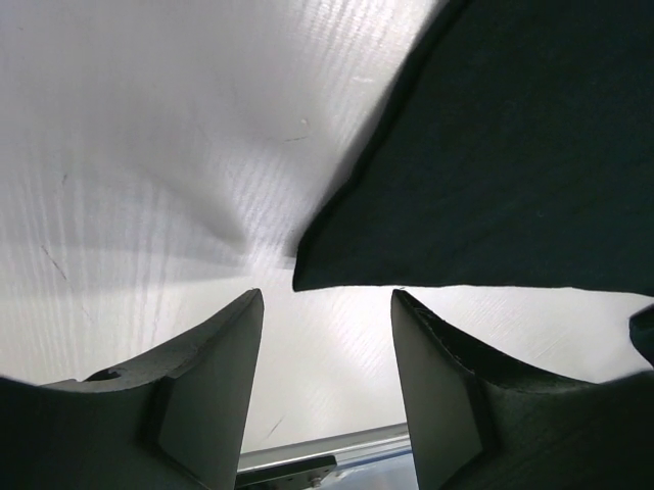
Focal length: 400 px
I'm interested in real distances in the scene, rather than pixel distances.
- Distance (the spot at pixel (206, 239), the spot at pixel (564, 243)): 18.8 cm
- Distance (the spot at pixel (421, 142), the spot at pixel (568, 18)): 5.3 cm
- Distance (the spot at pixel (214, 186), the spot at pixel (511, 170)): 11.3 cm
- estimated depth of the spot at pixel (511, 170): 15.6 cm
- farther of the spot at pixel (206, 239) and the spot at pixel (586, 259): the spot at pixel (586, 259)
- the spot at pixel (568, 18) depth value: 11.4 cm
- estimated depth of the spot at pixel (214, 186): 12.4 cm
